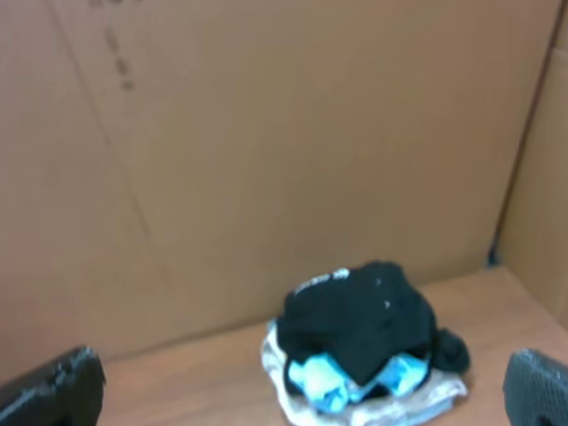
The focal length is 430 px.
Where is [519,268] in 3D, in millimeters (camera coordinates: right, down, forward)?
(486, 115, 863)

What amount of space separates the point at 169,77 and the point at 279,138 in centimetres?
17.5

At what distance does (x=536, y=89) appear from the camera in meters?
0.70

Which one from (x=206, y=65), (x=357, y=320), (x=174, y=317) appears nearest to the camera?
(x=206, y=65)

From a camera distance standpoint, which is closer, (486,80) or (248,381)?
(486,80)

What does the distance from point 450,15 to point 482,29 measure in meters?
0.06

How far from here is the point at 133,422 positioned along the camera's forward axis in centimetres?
74.6

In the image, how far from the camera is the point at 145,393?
794 mm

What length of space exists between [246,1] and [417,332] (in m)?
0.49

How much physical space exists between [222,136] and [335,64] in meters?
0.19

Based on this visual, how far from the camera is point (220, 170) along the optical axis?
65.2 cm

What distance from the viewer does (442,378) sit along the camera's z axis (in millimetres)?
662

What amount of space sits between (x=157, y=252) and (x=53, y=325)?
244 millimetres

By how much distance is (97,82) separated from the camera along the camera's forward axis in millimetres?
539

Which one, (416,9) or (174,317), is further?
(174,317)

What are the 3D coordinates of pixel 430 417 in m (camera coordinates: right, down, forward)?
(0.232, 0.323, 0.666)

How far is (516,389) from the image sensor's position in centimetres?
8.9

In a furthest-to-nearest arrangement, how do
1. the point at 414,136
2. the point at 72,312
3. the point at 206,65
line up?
the point at 72,312
the point at 414,136
the point at 206,65

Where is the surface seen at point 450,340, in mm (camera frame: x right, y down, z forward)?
(264, 202, 669)

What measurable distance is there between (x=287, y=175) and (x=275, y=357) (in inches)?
12.82

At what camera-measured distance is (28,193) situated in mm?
610

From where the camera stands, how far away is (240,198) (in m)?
0.69

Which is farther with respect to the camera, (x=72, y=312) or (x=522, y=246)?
(x=522, y=246)
